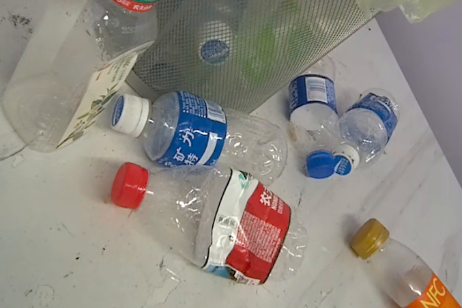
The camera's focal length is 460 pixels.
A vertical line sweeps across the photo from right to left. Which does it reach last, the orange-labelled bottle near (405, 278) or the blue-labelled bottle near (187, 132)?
the blue-labelled bottle

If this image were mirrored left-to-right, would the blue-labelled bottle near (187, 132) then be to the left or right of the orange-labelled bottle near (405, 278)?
right

